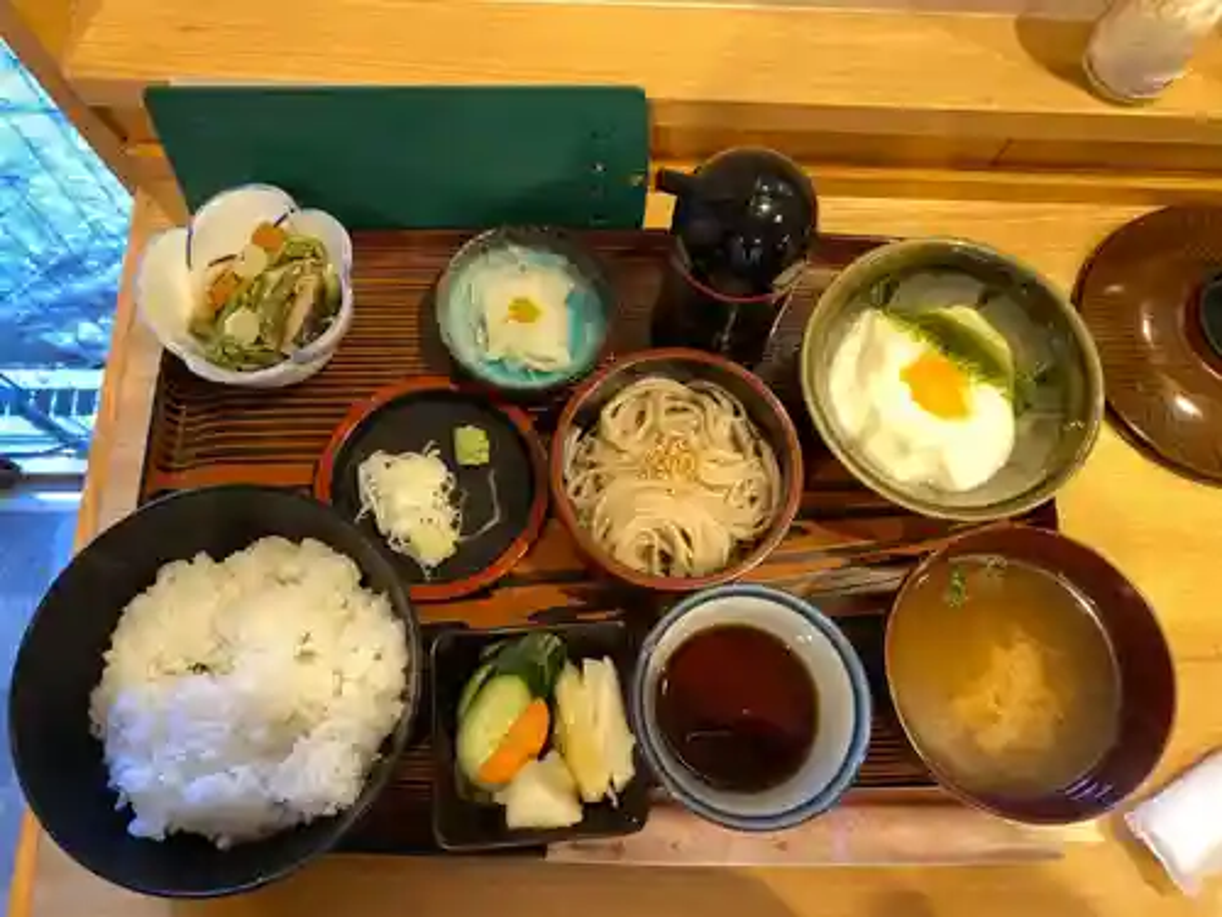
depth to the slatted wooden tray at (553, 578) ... 0.730 metres
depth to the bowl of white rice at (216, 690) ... 0.659 metres
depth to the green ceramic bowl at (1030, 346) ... 0.742 metres
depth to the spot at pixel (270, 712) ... 0.665 metres
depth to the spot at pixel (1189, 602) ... 0.756 metres
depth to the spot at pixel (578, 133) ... 0.739 metres
